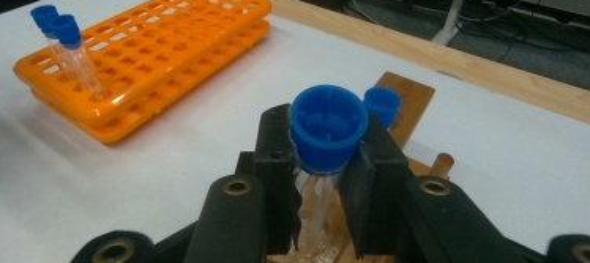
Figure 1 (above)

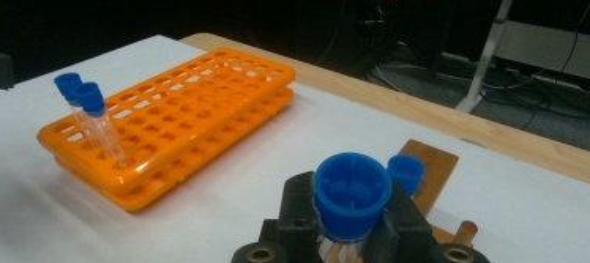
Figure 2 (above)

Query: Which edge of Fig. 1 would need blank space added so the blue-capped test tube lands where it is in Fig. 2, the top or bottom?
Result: top
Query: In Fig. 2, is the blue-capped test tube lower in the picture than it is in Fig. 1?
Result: yes
